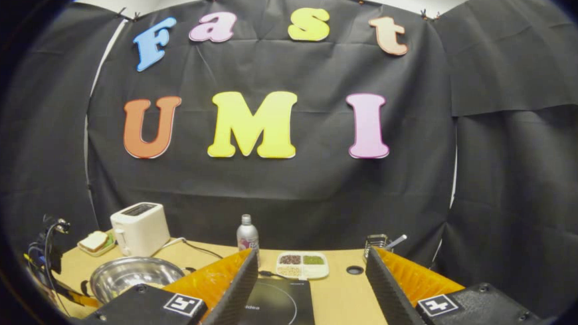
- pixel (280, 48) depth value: 854 mm
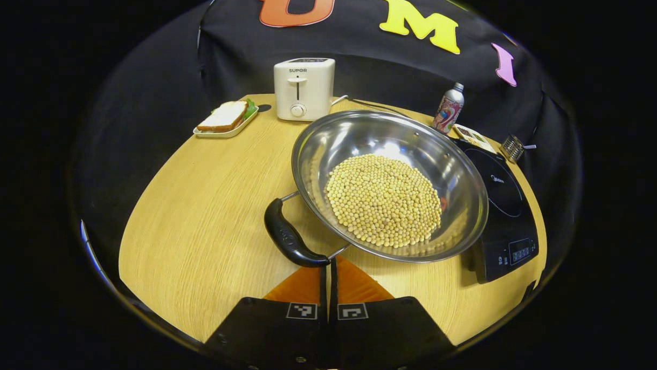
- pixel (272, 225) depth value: 131 mm
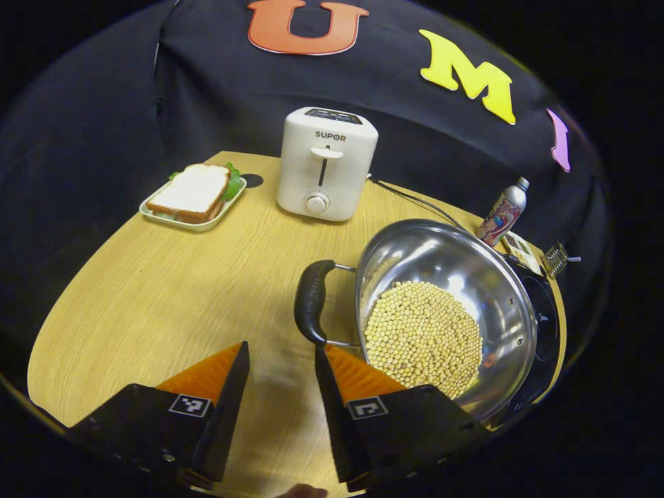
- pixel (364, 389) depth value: 87 mm
